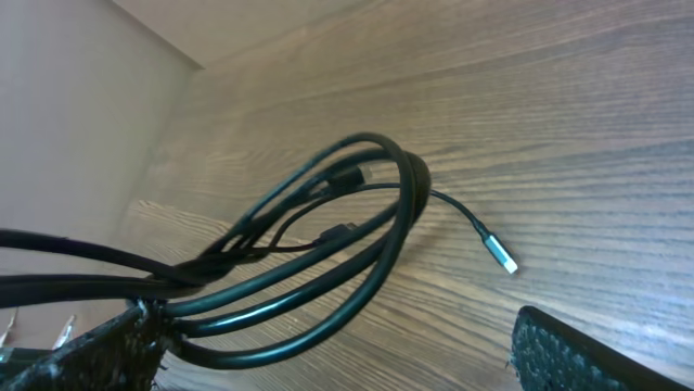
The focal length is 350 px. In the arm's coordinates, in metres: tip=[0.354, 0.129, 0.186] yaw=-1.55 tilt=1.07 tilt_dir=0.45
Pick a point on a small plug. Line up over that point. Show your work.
Small plug: pixel (492, 243)
Spot straight below the gripper: (522, 361)
Offset right in the image: about -0.002 m
Offset up in the image: about 0.082 m
Image right, in the arm's axes = (cos(yaw), sin(yaw)) = (cos(-1.55), sin(-1.55)) = (0.021, -1.000)
Image up, in the arm's axes = (-sin(yaw), cos(yaw)) = (1.000, 0.021)
Move = offset right * image right + offset up * image up = -0.002 * (0.021, -1.000) + 0.082 * (1.000, 0.021) = (0.082, 0.004) m
New position = tip + move = (0.354, 0.129) + (0.082, 0.004) = (0.436, 0.133) m
Length of the move = sqrt(0.082^2 + 0.004^2) = 0.082 m
Lined up already (within 0.02 m)? 0.082 >= 0.02, so no
